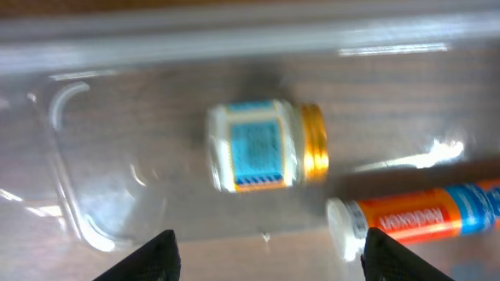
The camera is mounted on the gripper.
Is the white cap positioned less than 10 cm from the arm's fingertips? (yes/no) yes
